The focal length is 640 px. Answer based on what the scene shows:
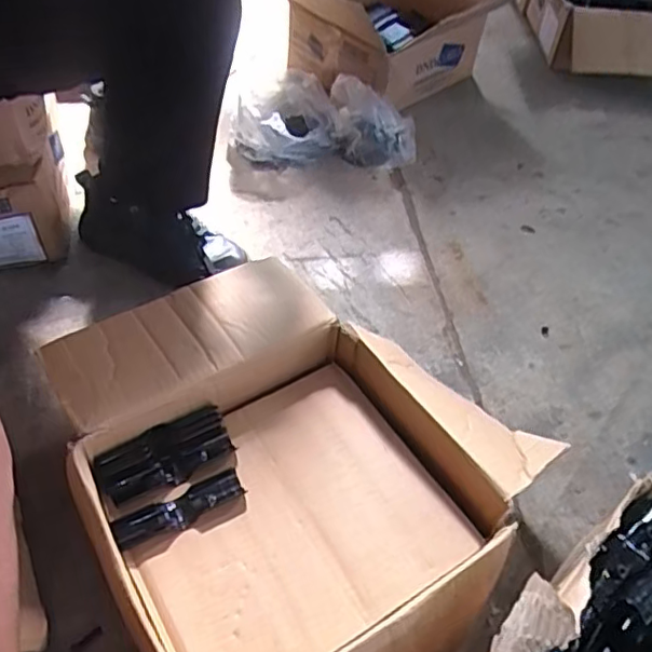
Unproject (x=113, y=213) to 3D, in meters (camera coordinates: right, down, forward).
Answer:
(-0.301, -0.160, 0.903)

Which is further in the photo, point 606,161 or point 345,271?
point 606,161

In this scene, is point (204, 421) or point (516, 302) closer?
point (204, 421)

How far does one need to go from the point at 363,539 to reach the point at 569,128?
40.23 inches

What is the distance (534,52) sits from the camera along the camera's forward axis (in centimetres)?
152.3

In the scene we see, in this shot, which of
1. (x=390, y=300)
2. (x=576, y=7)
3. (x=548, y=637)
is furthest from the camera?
(x=576, y=7)

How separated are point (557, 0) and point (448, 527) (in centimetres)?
126.7

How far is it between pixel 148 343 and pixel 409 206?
0.579 m

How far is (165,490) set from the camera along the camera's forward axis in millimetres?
630

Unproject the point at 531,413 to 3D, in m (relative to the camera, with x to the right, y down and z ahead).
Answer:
(0.266, 0.114, 0.824)

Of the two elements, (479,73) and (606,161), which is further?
(479,73)

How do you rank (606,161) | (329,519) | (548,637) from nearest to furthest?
(548,637) < (329,519) < (606,161)

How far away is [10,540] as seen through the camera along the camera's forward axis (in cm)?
43.5

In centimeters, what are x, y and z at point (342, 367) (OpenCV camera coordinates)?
(2.0, 4.9, 74.5)

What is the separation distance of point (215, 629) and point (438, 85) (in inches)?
43.97

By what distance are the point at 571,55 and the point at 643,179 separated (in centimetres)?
38.0

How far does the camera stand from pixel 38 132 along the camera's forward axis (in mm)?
900

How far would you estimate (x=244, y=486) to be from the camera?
0.640 metres

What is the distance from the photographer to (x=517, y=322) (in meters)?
0.927

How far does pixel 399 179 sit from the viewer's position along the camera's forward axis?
115.6 cm

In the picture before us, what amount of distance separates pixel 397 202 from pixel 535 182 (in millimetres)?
269

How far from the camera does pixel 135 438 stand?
639 millimetres

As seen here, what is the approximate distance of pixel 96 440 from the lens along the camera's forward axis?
0.604 m
